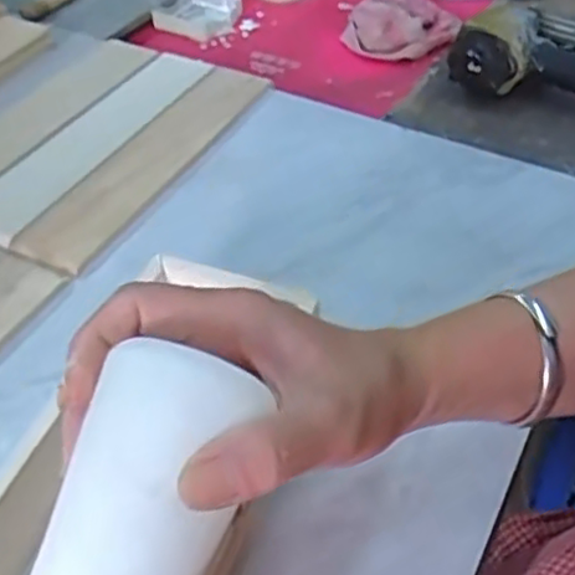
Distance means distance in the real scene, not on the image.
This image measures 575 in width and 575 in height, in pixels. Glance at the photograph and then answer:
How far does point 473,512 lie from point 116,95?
0.456m

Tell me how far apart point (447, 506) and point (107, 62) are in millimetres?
506

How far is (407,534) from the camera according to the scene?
0.391m

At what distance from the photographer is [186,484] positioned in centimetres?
25.1

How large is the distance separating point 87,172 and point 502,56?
35.8cm

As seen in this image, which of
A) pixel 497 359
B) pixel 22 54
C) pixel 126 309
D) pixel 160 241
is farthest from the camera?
pixel 22 54

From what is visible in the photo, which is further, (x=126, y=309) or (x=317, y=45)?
(x=317, y=45)

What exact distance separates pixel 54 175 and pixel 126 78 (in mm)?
147

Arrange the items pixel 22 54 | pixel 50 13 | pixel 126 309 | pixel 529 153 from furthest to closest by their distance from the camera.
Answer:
pixel 50 13
pixel 22 54
pixel 529 153
pixel 126 309

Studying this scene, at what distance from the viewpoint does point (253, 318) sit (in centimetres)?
29.7

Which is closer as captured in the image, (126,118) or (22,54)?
(126,118)

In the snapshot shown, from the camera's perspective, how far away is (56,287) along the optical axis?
51.1 centimetres

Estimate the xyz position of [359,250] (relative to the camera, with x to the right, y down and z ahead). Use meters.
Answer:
(0.051, -0.027, 0.541)

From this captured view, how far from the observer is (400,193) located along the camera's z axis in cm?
57.4

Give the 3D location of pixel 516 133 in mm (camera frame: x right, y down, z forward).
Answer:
(197, -132, 643)

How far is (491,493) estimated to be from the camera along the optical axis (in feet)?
1.322

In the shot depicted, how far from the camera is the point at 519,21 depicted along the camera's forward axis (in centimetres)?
66.6

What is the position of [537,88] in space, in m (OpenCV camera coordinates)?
(0.225, -0.179, 0.668)

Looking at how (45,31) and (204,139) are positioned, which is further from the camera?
(45,31)

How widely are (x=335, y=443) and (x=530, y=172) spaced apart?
15.41 inches

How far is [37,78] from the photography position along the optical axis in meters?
0.678

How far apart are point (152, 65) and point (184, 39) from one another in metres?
0.116

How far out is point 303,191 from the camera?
570 mm
